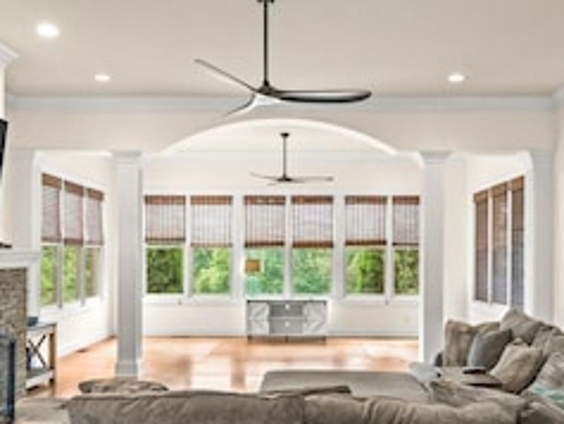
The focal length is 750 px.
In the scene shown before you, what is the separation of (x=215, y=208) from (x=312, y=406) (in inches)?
373

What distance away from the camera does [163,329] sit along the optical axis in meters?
12.1

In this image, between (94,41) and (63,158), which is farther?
(63,158)

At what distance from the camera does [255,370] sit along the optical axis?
8770 millimetres

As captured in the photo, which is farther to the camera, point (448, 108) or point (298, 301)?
point (298, 301)

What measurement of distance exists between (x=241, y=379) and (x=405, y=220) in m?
4.93

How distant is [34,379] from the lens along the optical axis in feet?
24.3

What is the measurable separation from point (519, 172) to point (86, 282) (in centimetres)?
634

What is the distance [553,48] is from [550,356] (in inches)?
104

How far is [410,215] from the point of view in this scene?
12.0m

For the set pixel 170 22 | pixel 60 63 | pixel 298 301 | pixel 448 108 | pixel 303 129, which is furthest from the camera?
pixel 298 301

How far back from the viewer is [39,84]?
7.31 m

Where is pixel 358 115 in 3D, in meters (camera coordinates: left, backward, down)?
(-0.79, -7.87, -0.98)

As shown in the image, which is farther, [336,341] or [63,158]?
[336,341]

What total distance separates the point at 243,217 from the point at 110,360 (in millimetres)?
3498

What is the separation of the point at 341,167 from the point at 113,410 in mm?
9489

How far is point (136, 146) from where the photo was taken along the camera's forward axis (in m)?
7.94

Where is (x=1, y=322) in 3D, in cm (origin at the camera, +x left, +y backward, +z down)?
(207, -550, 82)

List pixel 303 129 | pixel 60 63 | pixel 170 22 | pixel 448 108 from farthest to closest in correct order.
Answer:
pixel 303 129 > pixel 448 108 > pixel 60 63 > pixel 170 22

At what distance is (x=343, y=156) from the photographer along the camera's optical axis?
11.9m

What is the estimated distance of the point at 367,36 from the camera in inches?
224

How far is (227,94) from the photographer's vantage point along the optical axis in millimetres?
7696

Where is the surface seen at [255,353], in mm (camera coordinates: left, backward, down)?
(359, -10206, 1962)
